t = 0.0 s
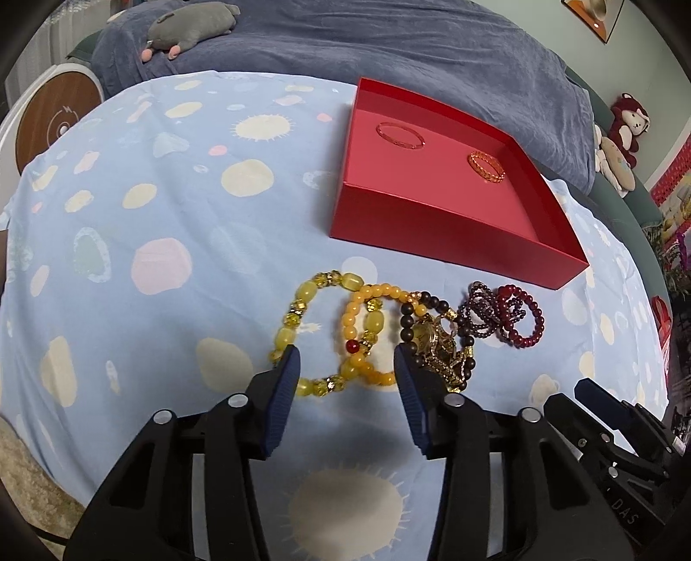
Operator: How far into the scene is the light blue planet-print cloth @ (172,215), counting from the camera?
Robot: The depth is 16 cm.
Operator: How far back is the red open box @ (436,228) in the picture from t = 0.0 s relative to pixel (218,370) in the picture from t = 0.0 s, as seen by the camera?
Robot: By about 4 cm.
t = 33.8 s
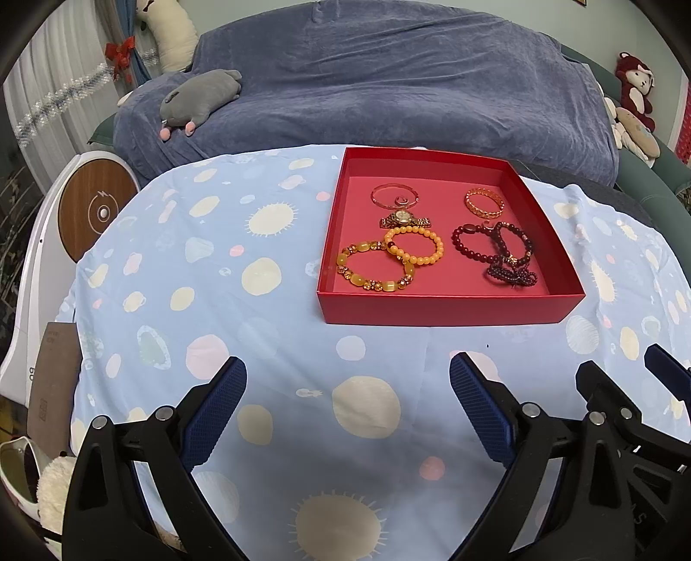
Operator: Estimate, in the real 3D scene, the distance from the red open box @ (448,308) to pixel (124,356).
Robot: Best guess: 34 cm.
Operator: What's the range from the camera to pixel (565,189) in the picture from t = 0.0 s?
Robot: It's 35 cm away.
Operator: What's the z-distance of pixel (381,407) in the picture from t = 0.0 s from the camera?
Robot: Roughly 13 cm from the viewpoint.
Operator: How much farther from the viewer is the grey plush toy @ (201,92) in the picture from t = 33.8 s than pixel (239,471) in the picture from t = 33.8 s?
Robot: It's 62 cm deeper.
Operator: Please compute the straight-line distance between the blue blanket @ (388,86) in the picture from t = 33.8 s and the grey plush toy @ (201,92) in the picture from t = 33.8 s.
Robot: They're about 78 cm apart.
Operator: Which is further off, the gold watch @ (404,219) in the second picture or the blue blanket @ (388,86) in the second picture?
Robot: My answer is the blue blanket.
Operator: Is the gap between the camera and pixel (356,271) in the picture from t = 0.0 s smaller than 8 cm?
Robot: No.
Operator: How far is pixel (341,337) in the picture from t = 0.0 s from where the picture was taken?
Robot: 15 cm, roughly.
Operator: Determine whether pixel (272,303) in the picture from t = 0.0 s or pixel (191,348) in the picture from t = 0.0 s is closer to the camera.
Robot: The nearer one is pixel (191,348) in the picture from t = 0.0 s.
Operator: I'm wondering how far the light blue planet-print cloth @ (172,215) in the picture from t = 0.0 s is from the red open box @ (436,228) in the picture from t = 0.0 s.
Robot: That's roughly 19 cm.
